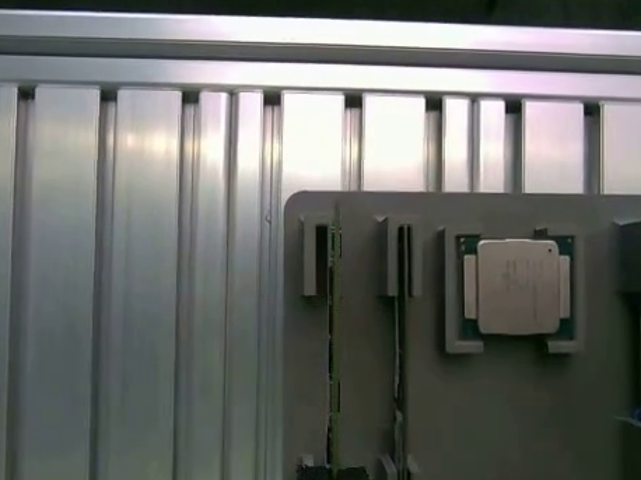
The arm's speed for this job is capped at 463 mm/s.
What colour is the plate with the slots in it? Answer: Dark grey.
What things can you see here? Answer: I can see a processor, two thin boards standing in slots, a grey fixture and a grooved metal surface.
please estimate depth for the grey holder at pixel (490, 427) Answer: Estimated at 255 mm.
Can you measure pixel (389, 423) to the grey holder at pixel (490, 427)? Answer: Looks like 48 mm.
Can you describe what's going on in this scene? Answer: A grey fixture rests on a ridged metal surface, holding a square chip and some thin upright boards. The grooved metal fills the left side and runs along the top, where the background turns dark. Nothing appears to be gripped at the moment.
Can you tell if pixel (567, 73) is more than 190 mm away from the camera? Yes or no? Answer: yes
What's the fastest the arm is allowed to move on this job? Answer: The arm may move at up to 463 mm/s.
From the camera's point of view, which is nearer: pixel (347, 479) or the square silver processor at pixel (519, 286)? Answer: Pixel (347, 479) is closer to the camera.
